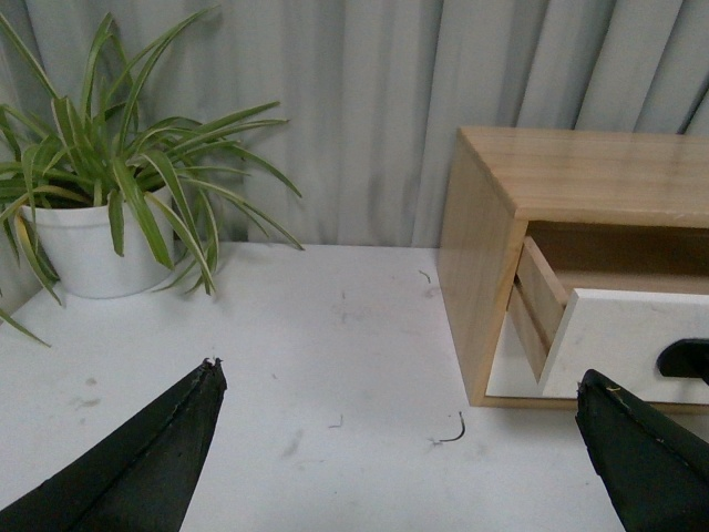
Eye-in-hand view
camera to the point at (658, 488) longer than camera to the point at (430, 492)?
No.
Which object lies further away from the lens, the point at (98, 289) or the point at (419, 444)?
The point at (98, 289).
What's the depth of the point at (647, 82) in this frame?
21.1 inches.
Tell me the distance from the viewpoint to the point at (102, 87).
22.0 inches.
